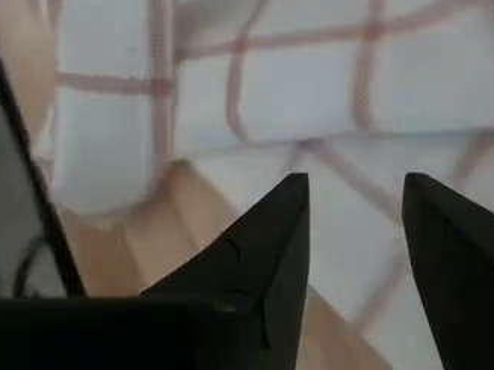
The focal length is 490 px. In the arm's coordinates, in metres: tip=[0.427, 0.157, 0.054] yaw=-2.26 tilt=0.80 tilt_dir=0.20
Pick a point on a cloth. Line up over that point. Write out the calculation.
Cloth: at (490, 14)
Going straight down, the gripper lands at: (457, 189)
Offset right in the picture ≈ 0.013 m
Offset up in the picture ≈ 0.051 m
Picture right, in the arm's axes = (cos(yaw), sin(yaw)) = (cos(-2.26), sin(-2.26)) = (-0.636, -0.772)
Picture up, in the arm's axes = (-sin(yaw), cos(yaw)) = (0.772, -0.636)
Move = offset right × picture right + offset up × picture up = 0.013 × (-0.636, -0.772) + 0.051 × (0.772, -0.636) = (0.031, -0.042) m
Goal = tip + move = (0.427, 0.157) + (0.031, -0.042) = (0.458, 0.115) m
Length of the move = √(0.031² + (-0.042)²) = 0.052 m
Already lined up (within 0.02 m)? 0.052 ≥ 0.02, so no
